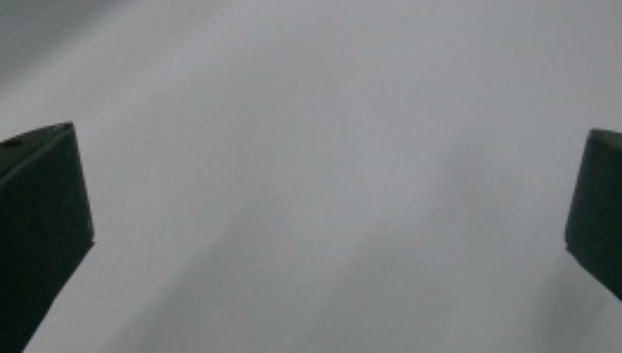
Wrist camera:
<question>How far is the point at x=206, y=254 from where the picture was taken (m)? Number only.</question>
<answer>0.130</answer>
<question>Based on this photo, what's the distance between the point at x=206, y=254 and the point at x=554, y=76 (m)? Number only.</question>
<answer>0.111</answer>
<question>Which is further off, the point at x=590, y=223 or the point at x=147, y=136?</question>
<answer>point at x=147, y=136</answer>
